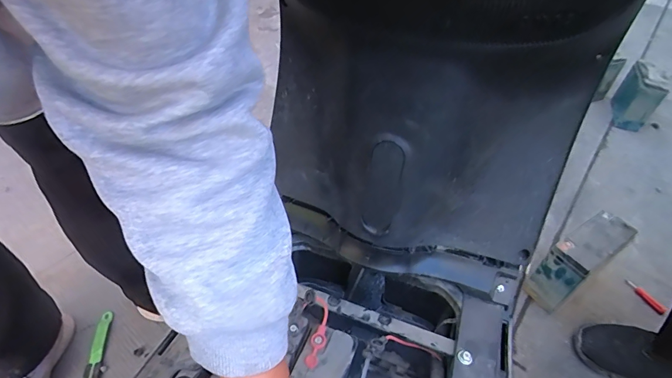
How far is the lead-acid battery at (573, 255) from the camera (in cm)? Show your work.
Edges: (532, 297), (620, 218)
Physical size ≈ 24.7 cm
Apparent size = √((620 − 532)² + (297 − 218)²) = 118 px
Focal length ≈ 380 px
Depth = focal length × physical size ÷ apparent size = 380 × 24.7 ÷ 118 = 79.5 cm
